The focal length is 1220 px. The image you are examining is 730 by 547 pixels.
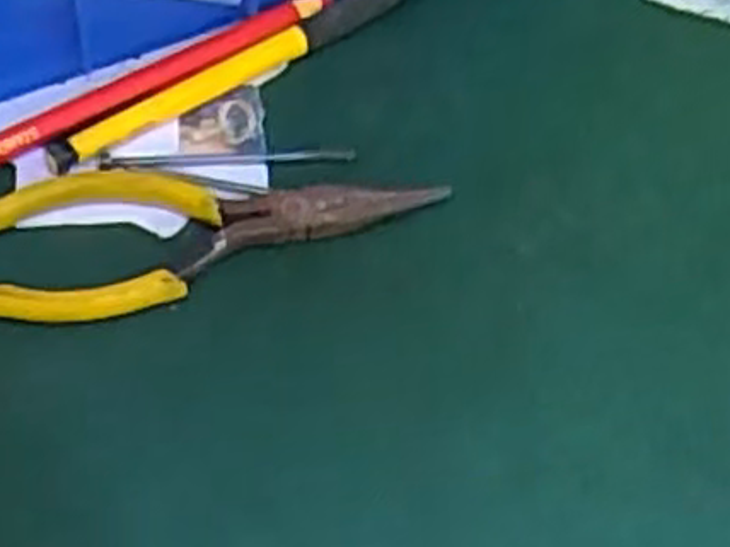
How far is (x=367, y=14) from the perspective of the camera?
0.395 metres

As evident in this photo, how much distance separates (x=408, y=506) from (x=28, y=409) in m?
0.103

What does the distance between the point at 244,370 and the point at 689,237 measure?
0.431 feet

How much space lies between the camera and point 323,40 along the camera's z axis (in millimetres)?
391

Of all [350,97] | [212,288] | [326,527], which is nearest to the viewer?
[326,527]

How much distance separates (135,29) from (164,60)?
1.4cm

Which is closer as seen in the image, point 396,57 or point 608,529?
point 608,529

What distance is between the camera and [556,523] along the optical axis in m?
0.306

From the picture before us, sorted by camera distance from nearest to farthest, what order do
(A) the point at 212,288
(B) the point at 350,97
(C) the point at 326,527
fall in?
(C) the point at 326,527
(A) the point at 212,288
(B) the point at 350,97

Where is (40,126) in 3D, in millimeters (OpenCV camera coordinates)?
(-97, -45, 359)

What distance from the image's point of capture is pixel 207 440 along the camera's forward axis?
1.031 feet

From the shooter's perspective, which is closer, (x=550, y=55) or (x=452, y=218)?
(x=452, y=218)

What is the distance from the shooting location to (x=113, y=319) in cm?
33.0

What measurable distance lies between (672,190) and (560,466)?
9.8cm

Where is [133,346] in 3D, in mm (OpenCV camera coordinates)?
(-63, 20, 329)

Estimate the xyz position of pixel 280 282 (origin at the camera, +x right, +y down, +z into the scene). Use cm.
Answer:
(-2.4, 0.2, 34.2)

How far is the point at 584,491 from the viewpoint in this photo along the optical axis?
0.312 metres

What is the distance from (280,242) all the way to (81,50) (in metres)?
0.095

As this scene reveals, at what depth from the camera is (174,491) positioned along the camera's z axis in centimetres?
30.5

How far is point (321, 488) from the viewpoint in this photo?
0.311 metres

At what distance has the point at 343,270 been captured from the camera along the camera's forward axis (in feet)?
1.133

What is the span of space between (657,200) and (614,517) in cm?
10.2

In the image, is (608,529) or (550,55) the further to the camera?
(550,55)
